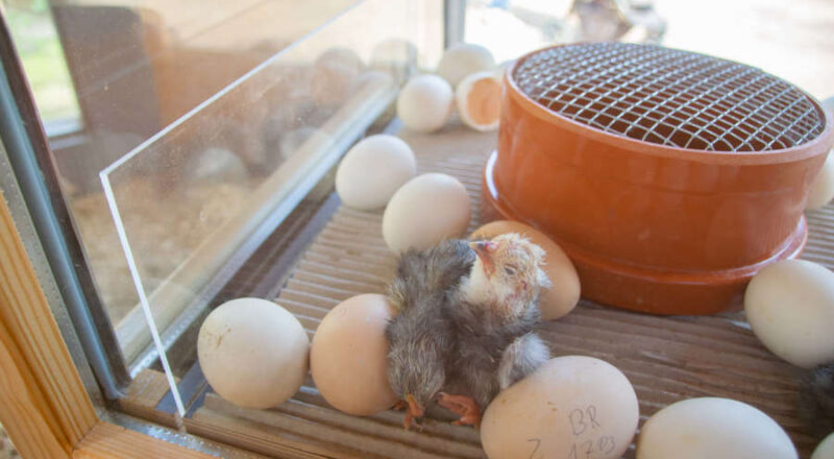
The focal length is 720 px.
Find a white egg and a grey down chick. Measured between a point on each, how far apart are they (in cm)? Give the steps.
White egg: at (252, 353), depth ≈ 27.7 cm
Grey down chick: at (494, 325), depth ≈ 27.7 cm
Difference in the image plane ≈ 9.3 cm
Depth difference = 27.7 − 27.7 = 0.0 cm
Distance = √(difference in the image plane² + depth difference²) = √(9.3² + 0.0²) = 9.3 cm
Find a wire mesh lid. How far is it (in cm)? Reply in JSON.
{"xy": [668, 96], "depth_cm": 35.4}
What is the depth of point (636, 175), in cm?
31.0
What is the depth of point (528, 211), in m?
0.360
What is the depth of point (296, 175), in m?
0.439
